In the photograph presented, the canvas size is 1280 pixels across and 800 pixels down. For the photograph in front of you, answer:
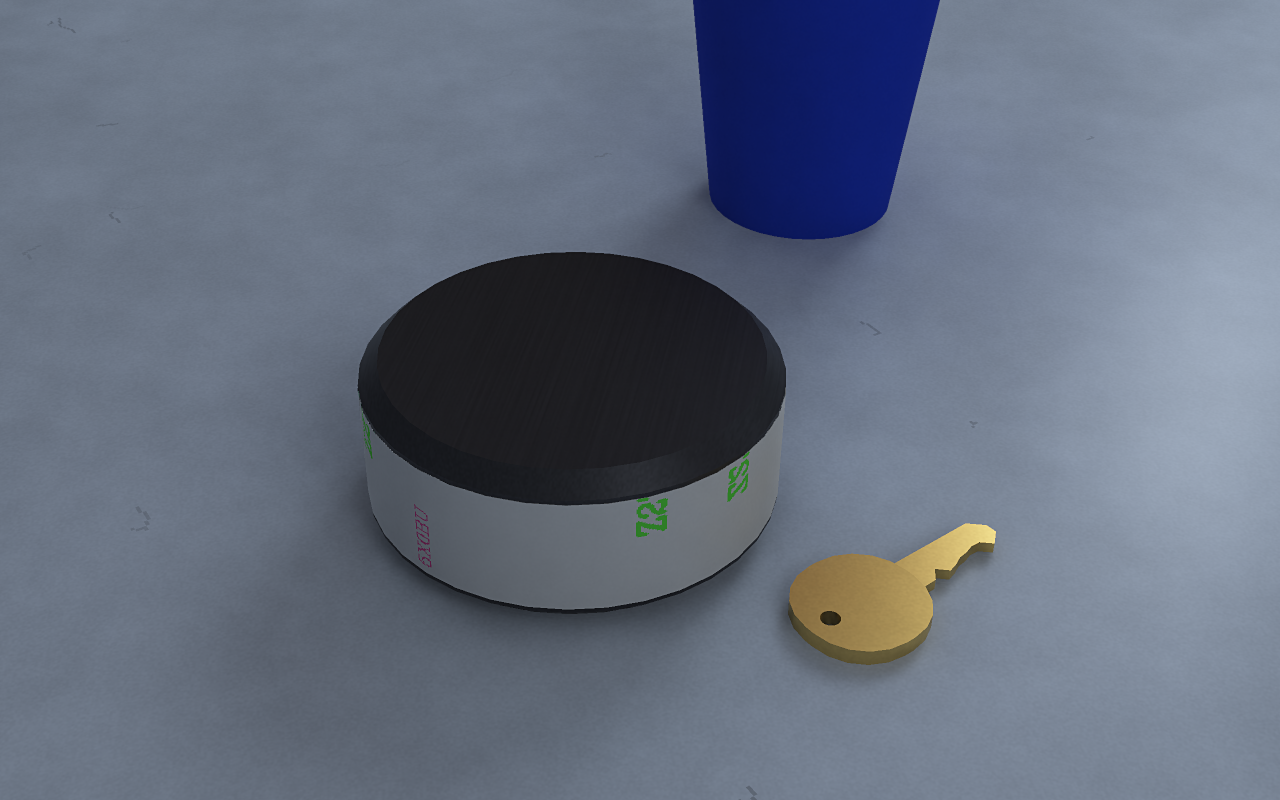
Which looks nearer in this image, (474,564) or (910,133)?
(474,564)

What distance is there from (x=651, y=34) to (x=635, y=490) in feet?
0.933

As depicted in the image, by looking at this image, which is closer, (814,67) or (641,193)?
(814,67)

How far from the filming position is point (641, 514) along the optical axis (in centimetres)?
29.2

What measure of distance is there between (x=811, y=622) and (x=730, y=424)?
0.132ft

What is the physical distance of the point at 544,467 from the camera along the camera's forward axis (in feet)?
0.948

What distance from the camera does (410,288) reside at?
0.405 meters

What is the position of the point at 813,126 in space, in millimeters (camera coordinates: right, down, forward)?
(43, -68, 404)

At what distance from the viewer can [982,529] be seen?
327 mm

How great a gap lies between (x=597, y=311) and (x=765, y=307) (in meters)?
0.079

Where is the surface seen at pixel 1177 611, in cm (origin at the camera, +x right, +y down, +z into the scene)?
(10.4, 4.1, 31.2)

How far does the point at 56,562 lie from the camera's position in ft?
1.046

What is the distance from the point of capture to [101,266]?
411 millimetres

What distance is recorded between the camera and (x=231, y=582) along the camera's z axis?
0.315m

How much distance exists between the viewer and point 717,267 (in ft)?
1.362

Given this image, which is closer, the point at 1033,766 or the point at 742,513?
the point at 1033,766

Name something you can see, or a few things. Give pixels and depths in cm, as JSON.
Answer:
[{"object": "can", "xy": [572, 431], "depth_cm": 29.8}]

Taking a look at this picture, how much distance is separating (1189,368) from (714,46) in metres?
0.140
